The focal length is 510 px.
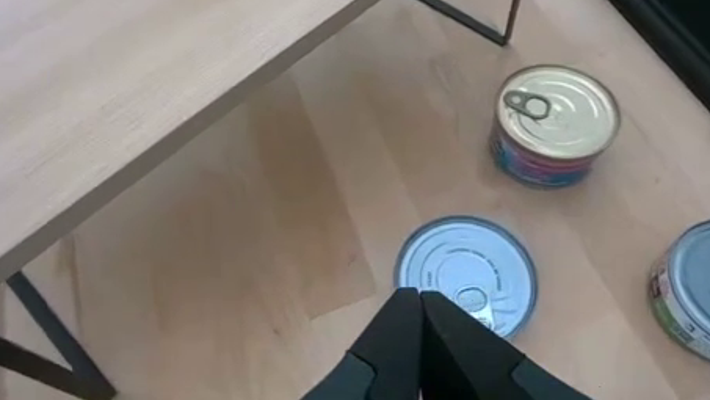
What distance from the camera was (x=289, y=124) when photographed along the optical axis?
40.3 centimetres

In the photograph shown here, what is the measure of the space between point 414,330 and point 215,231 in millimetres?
294

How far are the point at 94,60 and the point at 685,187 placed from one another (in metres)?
0.379

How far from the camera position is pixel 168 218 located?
364 mm

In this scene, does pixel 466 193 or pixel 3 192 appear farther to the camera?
pixel 466 193

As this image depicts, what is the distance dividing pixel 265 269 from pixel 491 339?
0.899 ft

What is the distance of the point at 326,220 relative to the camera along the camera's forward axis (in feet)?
1.170

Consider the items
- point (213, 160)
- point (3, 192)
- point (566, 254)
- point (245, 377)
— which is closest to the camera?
point (3, 192)

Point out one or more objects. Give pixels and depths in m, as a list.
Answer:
- gold-topped tin (557, 124): 0.340 m
- light-topped pull-tab tin (466, 276): 0.297 m

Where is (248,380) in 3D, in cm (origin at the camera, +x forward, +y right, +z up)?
(30.2, -6.4, -10.8)

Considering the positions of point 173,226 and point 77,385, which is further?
point 173,226

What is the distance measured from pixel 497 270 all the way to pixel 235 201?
0.189m

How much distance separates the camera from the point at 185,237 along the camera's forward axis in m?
0.355

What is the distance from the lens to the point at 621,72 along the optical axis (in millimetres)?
414

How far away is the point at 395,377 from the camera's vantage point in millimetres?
66

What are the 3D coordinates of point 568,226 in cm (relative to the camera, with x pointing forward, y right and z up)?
(34.3, 14.7, -1.8)

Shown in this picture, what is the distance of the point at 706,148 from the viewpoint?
1.213ft

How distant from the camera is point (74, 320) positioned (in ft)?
1.076
